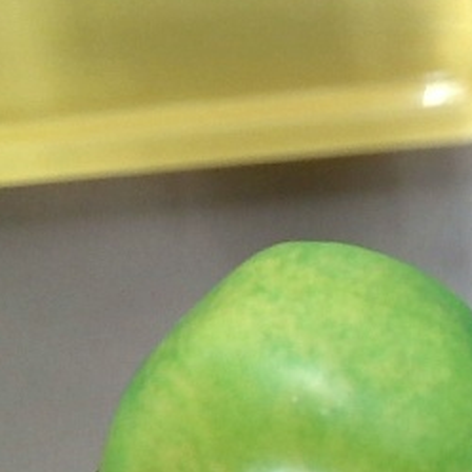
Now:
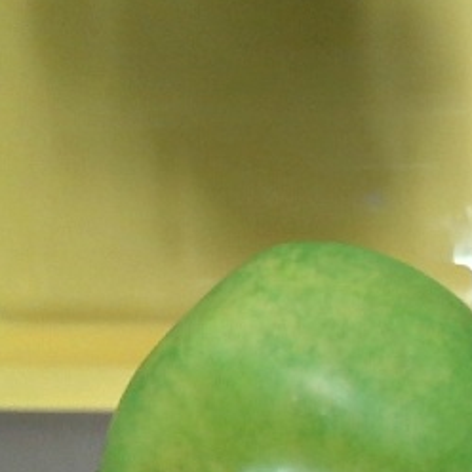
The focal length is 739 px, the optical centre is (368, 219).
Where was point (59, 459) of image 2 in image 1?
[40, 251]
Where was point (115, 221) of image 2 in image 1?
[63, 21]
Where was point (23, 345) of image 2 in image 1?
out of view
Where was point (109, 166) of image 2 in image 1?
out of view
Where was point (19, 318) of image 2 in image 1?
out of view
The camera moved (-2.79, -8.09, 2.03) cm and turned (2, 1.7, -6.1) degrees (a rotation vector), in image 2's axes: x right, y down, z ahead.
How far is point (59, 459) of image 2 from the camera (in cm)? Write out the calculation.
In image 1: (40, 251)
Lens distortion: small
Without the rotation = (40, 251) rotated by (-2, -1.7, 6.1) degrees = (10, 241)
Parallax in y = 241 - 459 = -218 px
Pixels from centre = 241 - 219 = 22 px
Depth = (focal length × move down - pixels from centre × move ahead) / parallax = (739 × (-8.09) - 22 × 2.03) / (-218) = (-5978.51 - 44.66) / (-218) = -6023.17 / (-218) = 27.6 cm
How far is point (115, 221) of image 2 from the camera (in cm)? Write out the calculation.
In image 1: (63, 21)
Lens distortion: small
Without the rotation = (63, 21) rotated by (-2, -1.7, 6.1) degrees = (62, 14)
Parallax in y = 14 - 221 = -207 px
Pixels from centre = 14 - 219 = -205 px
Depth = (focal length × move down - pixels from centre × move ahead) / parallax = (739 × (-8.09) - (-205) × 2.03) / (-207) = (-5978.51 - (-416.15)) / (-207) = -5562.36 / (-207) = 26.9 cm
